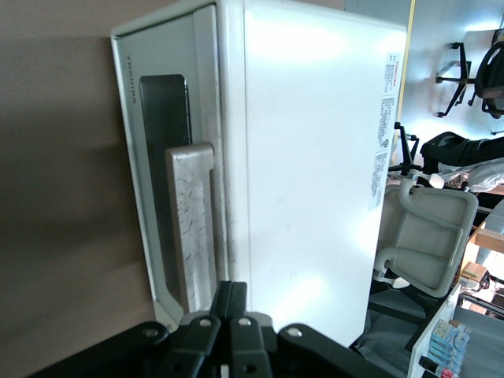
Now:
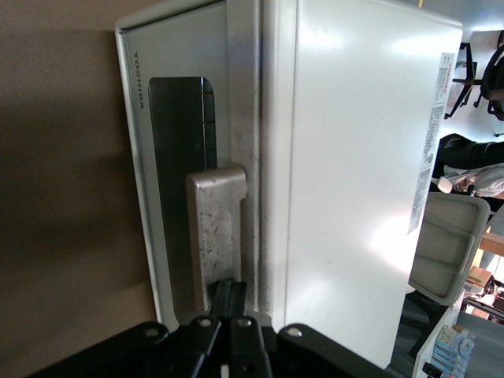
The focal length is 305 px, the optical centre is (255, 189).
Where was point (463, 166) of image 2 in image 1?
[456, 163]
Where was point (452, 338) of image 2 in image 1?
[447, 331]
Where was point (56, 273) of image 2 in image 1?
[61, 250]
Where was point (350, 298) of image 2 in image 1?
[313, 262]
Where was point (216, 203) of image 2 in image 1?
[190, 171]
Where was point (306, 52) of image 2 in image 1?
[254, 52]
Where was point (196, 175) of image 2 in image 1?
[173, 149]
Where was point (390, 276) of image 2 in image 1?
[354, 247]
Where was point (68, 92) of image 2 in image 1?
[71, 90]
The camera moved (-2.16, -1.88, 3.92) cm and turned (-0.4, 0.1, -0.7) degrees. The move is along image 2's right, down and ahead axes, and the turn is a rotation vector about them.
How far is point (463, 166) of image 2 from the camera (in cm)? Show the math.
Match in image 1: (456, 163)
Lens distortion: small
Corrected for the turn = (456, 163) rotated by (0.4, -0.1, 0.7) degrees = (456, 163)
Disparity in x = 456 - 463 = -7 px, too small to triangulate
Depth ≈ 205.0 cm
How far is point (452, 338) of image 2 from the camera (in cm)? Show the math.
Match in image 1: (447, 331)
Lens distortion: small
Corrected for the turn = (447, 331) rotated by (0.4, -0.1, 0.7) degrees = (444, 331)
Disparity in x = 444 - 452 = -8 px, too small to triangulate
Depth ≈ 180.6 cm
